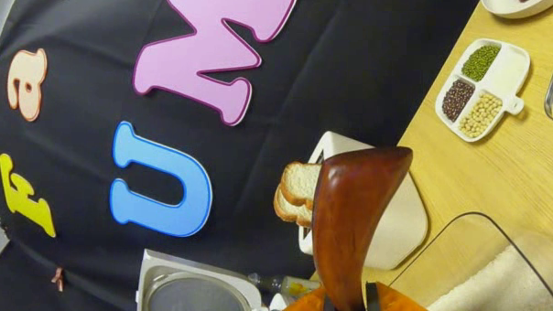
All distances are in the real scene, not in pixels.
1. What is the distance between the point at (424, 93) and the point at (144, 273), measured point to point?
The point at (144, 273) lies at a distance from the point at (424, 93) of about 0.722 m.
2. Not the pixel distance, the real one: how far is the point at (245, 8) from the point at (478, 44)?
Between the point at (245, 8) and the point at (478, 44), the distance is 0.467 m.
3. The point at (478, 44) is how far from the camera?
The depth of the point at (478, 44) is 0.342 m.
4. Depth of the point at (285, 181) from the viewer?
The distance between the lens and the point at (285, 181) is 0.420 m.
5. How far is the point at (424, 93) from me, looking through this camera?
Relative to the camera, the point at (424, 93) sits at a depth of 0.596 m.
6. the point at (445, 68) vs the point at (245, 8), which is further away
Given the point at (445, 68) and the point at (245, 8), the farther one from the lens is the point at (245, 8).
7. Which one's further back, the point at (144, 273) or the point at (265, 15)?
Comparing how far the point at (144, 273) and the point at (265, 15) are from the camera, the farther is the point at (265, 15).
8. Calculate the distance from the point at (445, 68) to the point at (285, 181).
The real-world distance between the point at (445, 68) and the point at (285, 181) is approximately 0.383 m.
